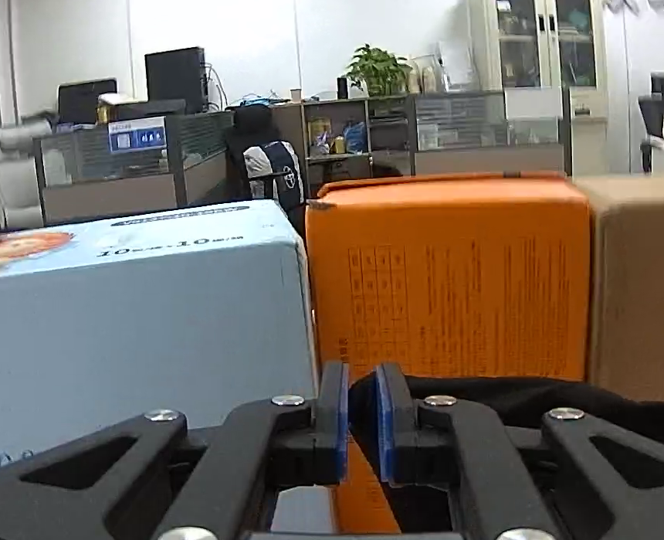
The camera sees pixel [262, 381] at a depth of 0.36 m.
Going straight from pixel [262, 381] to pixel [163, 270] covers 0.09 m.
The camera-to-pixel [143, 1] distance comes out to 3.68 m.
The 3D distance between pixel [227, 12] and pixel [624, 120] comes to 3.04 m.
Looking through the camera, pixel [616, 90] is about 3.76 m away.
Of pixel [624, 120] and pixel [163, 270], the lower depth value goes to pixel [163, 270].
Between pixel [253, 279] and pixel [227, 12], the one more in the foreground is pixel [253, 279].
